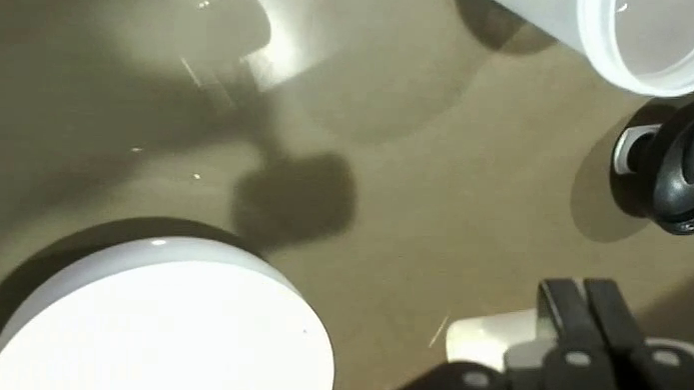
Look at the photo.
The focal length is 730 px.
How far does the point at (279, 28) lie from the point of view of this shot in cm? 38.2 cm
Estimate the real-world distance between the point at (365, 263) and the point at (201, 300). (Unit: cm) 12.7 cm
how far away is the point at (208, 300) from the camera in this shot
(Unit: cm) 36.1 cm
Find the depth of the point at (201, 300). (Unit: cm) 36.1 cm
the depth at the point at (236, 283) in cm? 35.8 cm
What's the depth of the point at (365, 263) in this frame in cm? 45.9 cm
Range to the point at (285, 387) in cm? 39.2 cm
